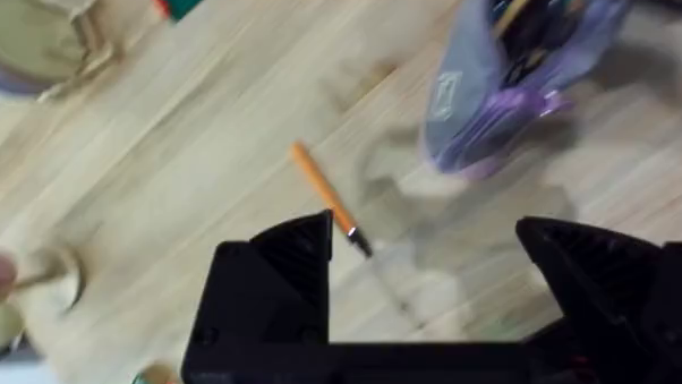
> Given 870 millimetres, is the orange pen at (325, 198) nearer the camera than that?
Yes
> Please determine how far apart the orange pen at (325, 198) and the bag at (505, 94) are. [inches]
About 8.1 inches.
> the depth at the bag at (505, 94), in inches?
Its depth is about 12.0 inches.
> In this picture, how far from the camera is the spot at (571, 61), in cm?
Somewhere near 30.6 centimetres.
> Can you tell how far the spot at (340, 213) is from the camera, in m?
I'd say 0.436 metres.
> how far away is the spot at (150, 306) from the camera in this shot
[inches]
Looks like 20.2 inches.
